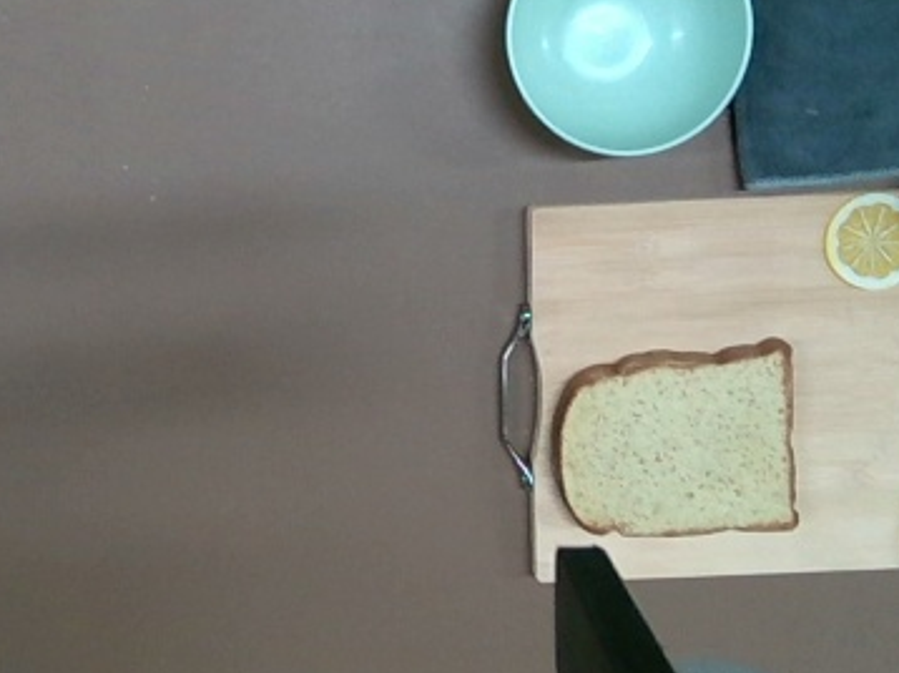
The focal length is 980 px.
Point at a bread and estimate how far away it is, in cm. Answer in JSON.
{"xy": [674, 443], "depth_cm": 59.3}
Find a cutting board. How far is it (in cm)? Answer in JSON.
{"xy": [709, 274], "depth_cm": 58.3}
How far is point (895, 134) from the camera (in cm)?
58.0
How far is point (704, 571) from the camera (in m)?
0.601
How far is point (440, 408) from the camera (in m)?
0.600
